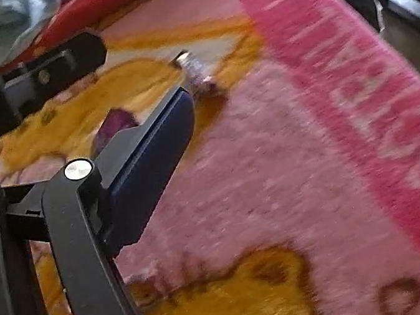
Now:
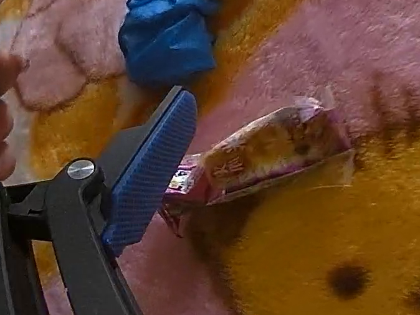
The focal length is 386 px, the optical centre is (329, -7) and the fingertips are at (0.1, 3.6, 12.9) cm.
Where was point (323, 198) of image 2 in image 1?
out of view
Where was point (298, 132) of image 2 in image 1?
[142, 287]
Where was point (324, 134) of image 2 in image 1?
[153, 288]
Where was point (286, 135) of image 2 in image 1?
[137, 288]
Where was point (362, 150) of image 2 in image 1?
[176, 297]
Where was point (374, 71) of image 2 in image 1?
[183, 252]
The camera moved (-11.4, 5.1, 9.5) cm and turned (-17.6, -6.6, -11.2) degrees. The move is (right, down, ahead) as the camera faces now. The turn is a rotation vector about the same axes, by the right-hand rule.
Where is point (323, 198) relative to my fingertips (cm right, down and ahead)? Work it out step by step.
Same point in image 1: out of view, so can't triangulate
Depth by eye ≈ 12.5 cm
Right of the camera ≈ -0.2 cm
Down from the camera ≈ 7.4 cm
From the fingertips = (right, down, depth) - fingertips = (-0.2, 7.4, 12.5) - (0.1, 3.6, 12.9) = (-0.3, 3.8, -0.4) cm
Is that point where the fingertips would close? no
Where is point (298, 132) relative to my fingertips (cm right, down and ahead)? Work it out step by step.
Same point in image 1: (142, 287)
Lens distortion: too large to triangulate
Depth by eye ≈ 13.6 cm
Right of the camera ≈ -1.1 cm
Down from the camera ≈ 5.2 cm
From the fingertips = (right, down, depth) - fingertips = (-1.1, 5.2, 13.6) - (0.1, 3.6, 12.9) = (-1.2, 1.6, 0.7) cm
Is that point where the fingertips would close? maybe
